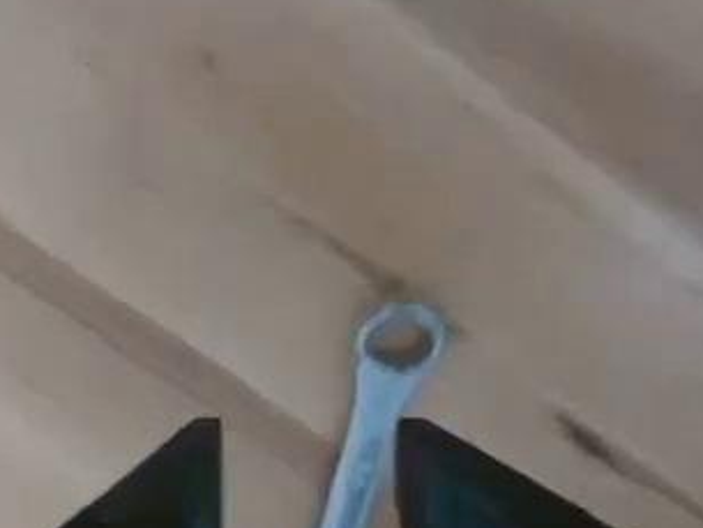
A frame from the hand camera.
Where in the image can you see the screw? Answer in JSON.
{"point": null}
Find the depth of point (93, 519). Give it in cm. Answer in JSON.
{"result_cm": 6.6}
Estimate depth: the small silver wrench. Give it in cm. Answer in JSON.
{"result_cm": 18.4}
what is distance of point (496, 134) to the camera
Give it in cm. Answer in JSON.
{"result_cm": 16.4}
